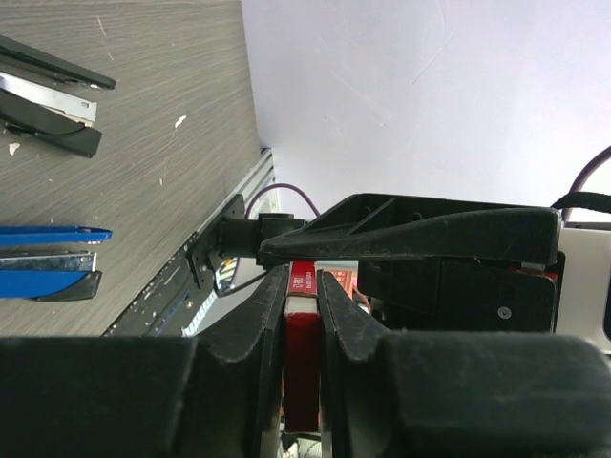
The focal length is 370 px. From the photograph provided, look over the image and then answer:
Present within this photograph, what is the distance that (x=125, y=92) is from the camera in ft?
1.26

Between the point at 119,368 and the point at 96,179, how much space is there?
0.38 meters

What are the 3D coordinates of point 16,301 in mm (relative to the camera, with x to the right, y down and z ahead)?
(-220, 54, 282)

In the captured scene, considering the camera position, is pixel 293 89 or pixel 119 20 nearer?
pixel 119 20

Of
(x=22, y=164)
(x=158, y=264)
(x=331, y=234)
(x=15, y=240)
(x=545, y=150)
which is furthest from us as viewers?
(x=545, y=150)

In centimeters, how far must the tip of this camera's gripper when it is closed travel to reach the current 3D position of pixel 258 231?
43.9

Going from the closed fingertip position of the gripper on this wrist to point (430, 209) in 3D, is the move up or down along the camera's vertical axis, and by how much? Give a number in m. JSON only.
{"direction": "up", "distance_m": 0.027}

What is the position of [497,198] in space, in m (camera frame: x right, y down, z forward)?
(0.427, -0.070, 0.826)

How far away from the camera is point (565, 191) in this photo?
786mm

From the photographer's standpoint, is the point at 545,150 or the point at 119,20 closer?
the point at 119,20

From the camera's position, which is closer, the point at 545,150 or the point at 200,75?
the point at 200,75

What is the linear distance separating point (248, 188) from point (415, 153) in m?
0.36

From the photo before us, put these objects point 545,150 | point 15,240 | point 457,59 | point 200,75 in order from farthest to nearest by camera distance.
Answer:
point 545,150 → point 457,59 → point 200,75 → point 15,240

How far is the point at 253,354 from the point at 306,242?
0.10 meters

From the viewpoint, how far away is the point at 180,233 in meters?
0.50

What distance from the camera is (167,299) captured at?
47.8 cm

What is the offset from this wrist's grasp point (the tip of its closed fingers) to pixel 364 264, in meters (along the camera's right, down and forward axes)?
(0.037, 0.003, 0.071)

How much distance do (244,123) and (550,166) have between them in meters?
0.63

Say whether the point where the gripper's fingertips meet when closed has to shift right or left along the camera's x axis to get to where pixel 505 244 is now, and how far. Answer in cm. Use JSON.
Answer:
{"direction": "right", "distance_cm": 8.5}

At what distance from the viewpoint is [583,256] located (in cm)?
16.3

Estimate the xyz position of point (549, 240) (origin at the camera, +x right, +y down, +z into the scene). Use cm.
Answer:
(9.8, 0.4, 14.9)

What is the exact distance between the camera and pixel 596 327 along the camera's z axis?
16.5 centimetres

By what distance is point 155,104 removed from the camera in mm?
435

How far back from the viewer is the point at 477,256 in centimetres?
15.9

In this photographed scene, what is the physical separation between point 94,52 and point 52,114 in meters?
0.11

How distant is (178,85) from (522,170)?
2.272 feet

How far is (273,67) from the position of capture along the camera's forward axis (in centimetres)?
74.6
